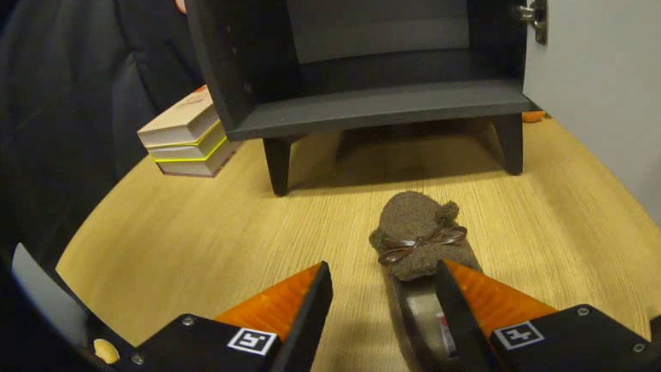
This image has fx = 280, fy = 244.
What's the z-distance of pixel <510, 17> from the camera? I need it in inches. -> Close to 8.5 in.
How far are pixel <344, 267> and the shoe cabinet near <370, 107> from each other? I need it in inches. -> It's about 7.0 in.
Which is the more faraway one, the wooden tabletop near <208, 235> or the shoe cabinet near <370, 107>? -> The wooden tabletop is further away.
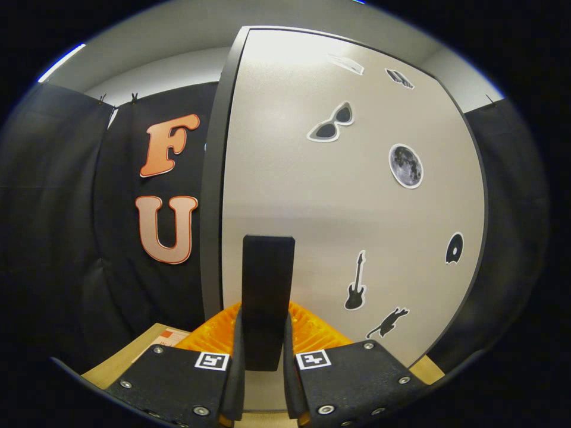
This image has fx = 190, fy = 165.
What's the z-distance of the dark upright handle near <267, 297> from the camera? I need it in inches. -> Close to 4.1 in.
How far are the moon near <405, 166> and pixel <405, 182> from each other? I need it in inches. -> It's about 0.7 in.
